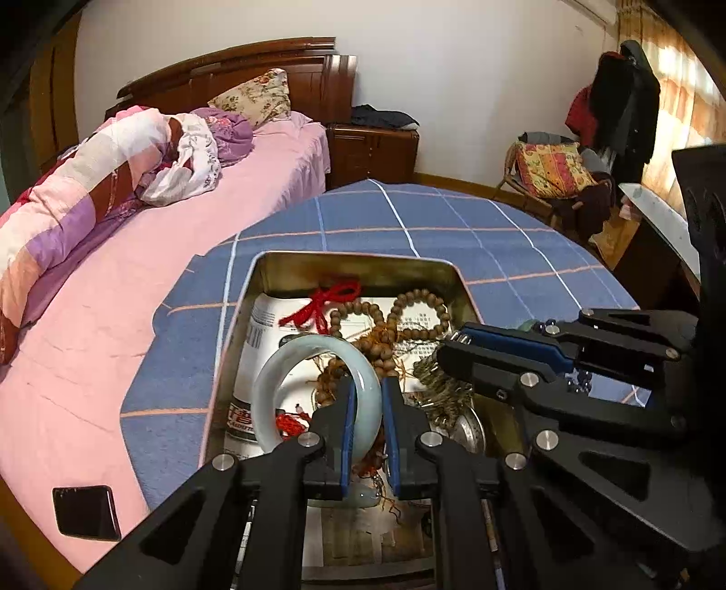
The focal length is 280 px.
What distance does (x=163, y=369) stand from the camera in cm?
15.9

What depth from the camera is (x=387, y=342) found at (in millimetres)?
184

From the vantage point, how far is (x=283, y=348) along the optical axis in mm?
140

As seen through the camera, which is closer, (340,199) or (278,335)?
(278,335)

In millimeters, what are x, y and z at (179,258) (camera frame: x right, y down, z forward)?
(-377, -110, 470)

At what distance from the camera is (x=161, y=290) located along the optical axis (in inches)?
16.00

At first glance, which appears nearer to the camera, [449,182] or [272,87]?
[272,87]

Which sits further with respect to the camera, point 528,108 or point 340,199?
point 528,108

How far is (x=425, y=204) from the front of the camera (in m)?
0.35

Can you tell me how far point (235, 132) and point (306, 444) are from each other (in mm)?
1174

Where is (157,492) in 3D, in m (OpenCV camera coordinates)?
(-0.122, 0.105, 0.103)

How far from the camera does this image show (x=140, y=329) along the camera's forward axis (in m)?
0.34

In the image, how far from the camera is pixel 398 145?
140.5 centimetres

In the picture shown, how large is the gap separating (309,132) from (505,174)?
1.06 metres

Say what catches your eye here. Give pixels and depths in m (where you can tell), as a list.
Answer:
- pale jade bangle (291, 362)
- blue checked cloth (454, 217): 0.341 m

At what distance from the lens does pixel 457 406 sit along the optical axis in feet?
0.48

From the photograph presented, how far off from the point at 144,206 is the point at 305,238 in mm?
763

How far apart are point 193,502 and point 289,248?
0.24 m
